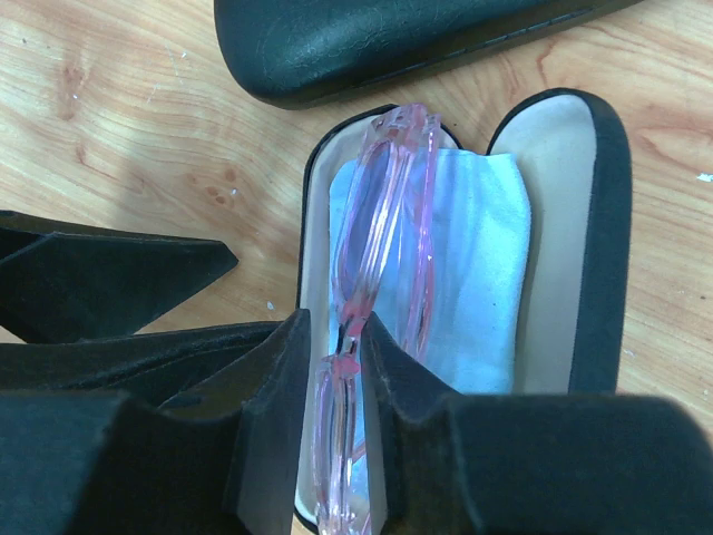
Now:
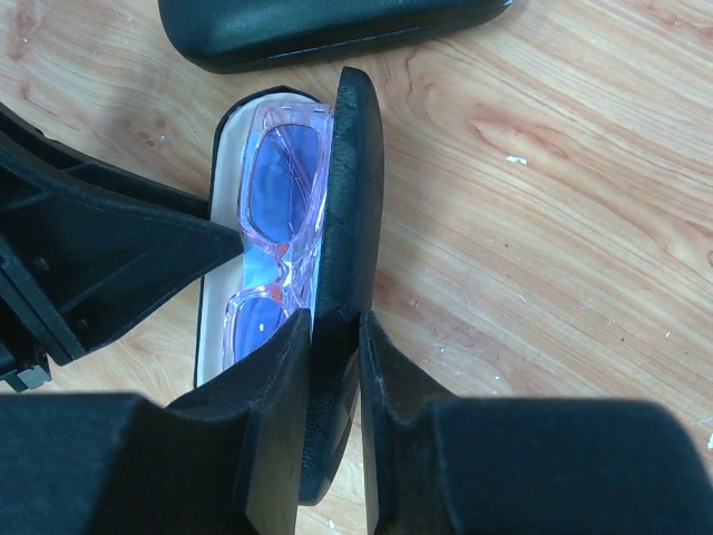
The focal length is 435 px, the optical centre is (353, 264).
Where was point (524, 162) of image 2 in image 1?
out of view
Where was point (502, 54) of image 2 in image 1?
[683, 30]
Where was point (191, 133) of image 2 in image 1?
[266, 183]
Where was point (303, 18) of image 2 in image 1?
[408, 26]
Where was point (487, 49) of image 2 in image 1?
[659, 28]
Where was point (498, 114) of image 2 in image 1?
[680, 117]
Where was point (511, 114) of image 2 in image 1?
[702, 114]
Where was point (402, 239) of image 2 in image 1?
hidden
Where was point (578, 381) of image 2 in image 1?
out of view
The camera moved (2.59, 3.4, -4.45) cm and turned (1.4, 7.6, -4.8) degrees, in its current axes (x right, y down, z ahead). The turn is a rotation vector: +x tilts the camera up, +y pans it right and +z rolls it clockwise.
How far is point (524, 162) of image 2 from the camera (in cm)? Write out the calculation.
Match in image 1: out of view, so can't triangulate
Depth ≈ 20.5 cm
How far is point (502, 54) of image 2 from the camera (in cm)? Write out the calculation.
Match in image 1: (683, 30)
Lens distortion: small
Without the rotation = (683, 30) rotated by (-1.4, -7.6, 4.8) degrees = (613, 86)
Disparity in x = 613 - 502 = 111 px
Pixels from centre = 613 - 353 = 260 px
Depth = (focal length * move right - pixels from centre * move ahead) / disparity = (435 * 2.59 - 260 * (-4.45)) / 111 = (1126.65 - (-1157)) / 111 = 2283.65 / 111 = 20.6 cm
